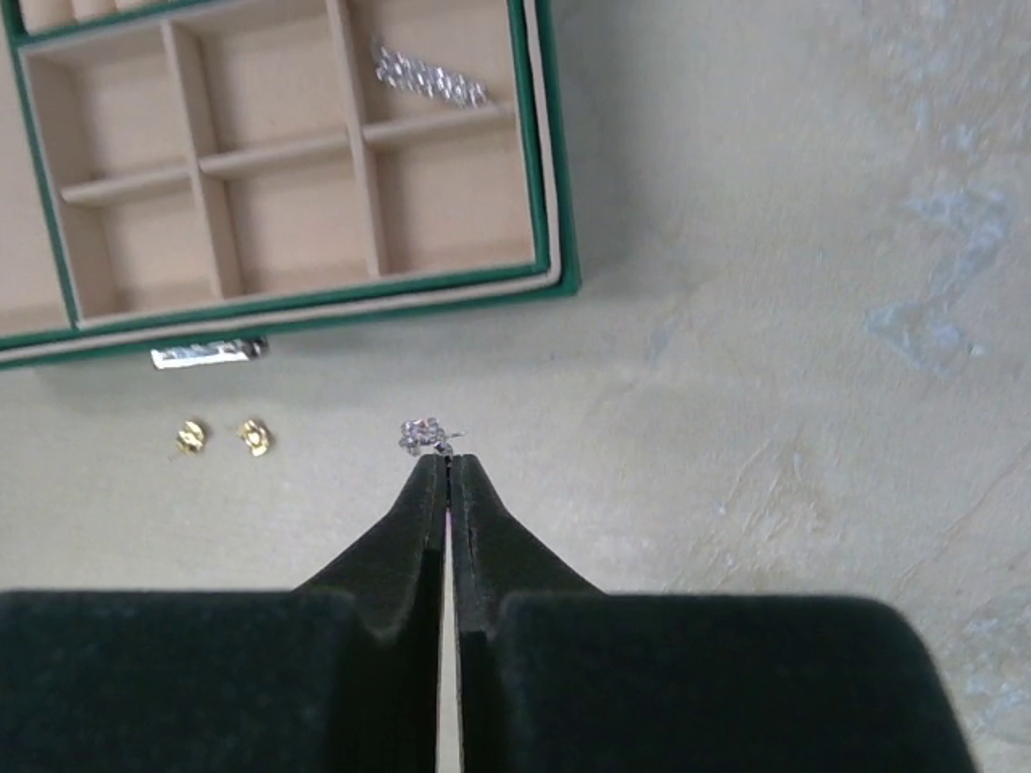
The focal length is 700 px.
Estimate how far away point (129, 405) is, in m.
0.284
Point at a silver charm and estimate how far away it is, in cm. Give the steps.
Position in the image: (406, 73)
Opposite edges: (373, 59), (485, 104)
Size in pixels = √((485 − 373)² + (104 − 59)²) = 121 px
True size ≈ 3.5 cm
Depth = focal length × true size / size in pixels = 700 × 3.5 / 121 = 20.2 cm
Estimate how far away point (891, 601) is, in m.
0.243
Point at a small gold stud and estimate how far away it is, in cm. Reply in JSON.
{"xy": [255, 434], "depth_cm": 27.5}
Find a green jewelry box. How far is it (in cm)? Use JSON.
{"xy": [145, 177], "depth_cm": 20.7}
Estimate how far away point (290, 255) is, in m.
0.217
